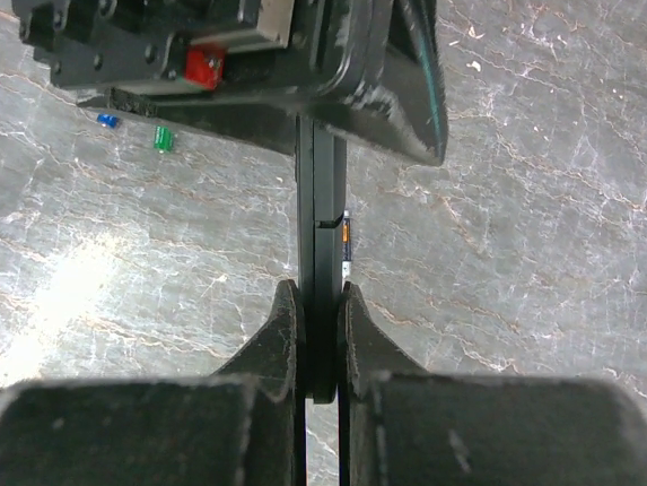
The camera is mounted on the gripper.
- The green battery near <163, 138> to the remote near <318, 210>, how far? In centimetres, please.
- They're about 19.2 centimetres apart.
- Guess how far the remote near <318, 210> is from the lens. In centimetres, please.
- Maybe 11.3 centimetres.
- Which is farther out, the green battery near <163, 138> or point <574, 25>?
- My answer is point <574, 25>.
- Measure the straight-line distance from point <518, 319> to point <103, 268>. In centimetres, please.
- It comes to 28.1 centimetres.
- At what distance from the camera does point <18, 217> appear? In centimetres, please.
- It's roughly 26.2 centimetres from the lens.
